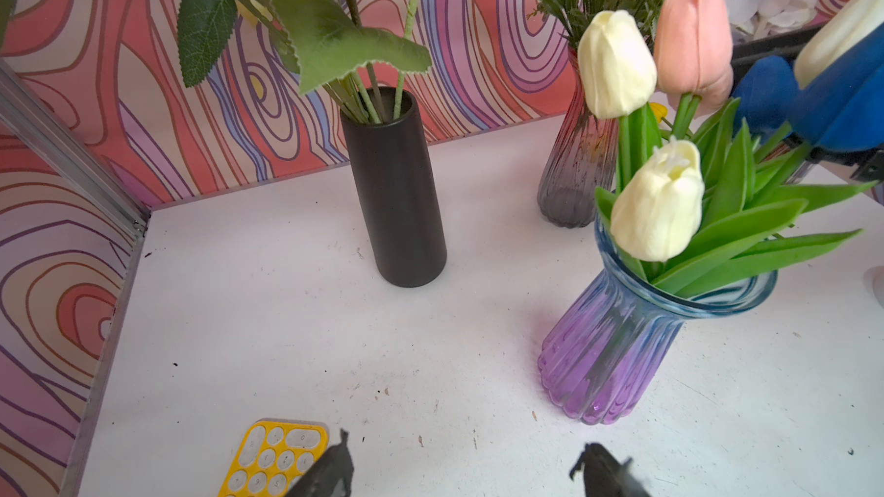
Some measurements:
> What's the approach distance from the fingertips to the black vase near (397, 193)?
26.7 cm
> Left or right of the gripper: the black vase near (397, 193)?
left
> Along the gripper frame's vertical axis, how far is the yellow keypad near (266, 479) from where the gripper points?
down by 21.6 cm
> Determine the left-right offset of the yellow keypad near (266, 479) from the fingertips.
left by 18.9 cm
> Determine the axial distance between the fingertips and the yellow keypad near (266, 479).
13.8 cm
